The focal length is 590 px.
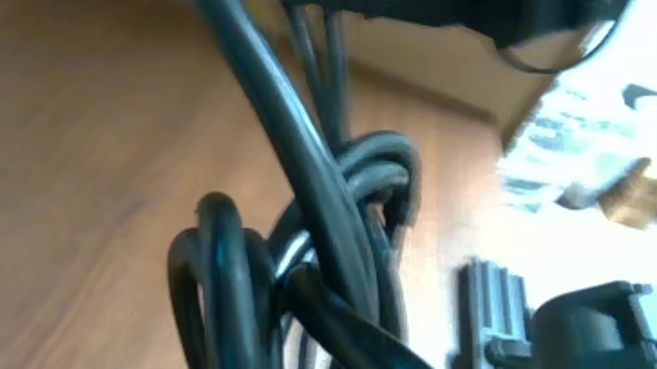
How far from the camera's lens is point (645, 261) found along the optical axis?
93.07 inches

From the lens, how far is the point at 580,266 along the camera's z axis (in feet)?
7.26

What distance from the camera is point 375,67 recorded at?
0.89m

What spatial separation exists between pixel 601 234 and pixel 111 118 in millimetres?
2221

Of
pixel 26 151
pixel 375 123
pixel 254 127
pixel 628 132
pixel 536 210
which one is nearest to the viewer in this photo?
pixel 26 151

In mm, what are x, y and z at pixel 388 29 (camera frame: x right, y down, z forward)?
(79, -213, 857)

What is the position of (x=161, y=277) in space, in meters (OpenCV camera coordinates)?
(-0.142, 0.079, 0.483)

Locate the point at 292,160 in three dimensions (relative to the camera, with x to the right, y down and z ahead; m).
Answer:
(-0.007, -0.004, 0.104)

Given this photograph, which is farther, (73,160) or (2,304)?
(73,160)

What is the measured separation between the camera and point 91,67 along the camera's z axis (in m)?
0.67

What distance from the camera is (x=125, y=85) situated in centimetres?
66.8

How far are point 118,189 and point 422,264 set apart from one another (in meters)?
0.31

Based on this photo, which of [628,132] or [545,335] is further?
[628,132]

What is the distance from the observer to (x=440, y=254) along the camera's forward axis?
632 mm

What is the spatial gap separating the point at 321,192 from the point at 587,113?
2254mm

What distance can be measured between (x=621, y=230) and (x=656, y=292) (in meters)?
2.31

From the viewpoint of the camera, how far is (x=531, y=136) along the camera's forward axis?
2178 mm

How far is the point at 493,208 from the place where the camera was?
728mm

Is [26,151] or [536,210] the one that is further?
[536,210]

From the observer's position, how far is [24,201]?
0.49 metres

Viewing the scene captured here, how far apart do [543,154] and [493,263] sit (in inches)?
67.34

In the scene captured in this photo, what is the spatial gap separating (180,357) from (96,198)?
0.599 feet

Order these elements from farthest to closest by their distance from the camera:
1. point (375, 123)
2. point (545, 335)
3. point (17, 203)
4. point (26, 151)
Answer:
1. point (375, 123)
2. point (26, 151)
3. point (17, 203)
4. point (545, 335)
